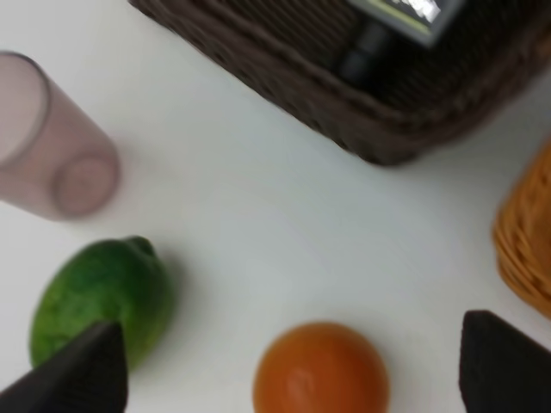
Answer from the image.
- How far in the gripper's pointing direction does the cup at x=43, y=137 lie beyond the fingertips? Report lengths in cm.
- Roughly 16.3 cm ahead of the tips.
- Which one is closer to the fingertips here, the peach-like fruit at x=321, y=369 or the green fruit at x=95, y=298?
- The nearer one: the peach-like fruit.
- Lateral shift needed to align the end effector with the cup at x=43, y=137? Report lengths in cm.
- Something like 12.2 cm to the left.
